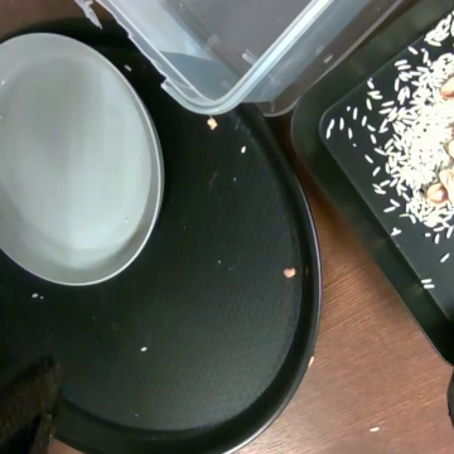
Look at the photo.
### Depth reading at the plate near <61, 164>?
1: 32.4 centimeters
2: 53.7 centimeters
1

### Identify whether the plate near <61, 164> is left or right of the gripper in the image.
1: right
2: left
2

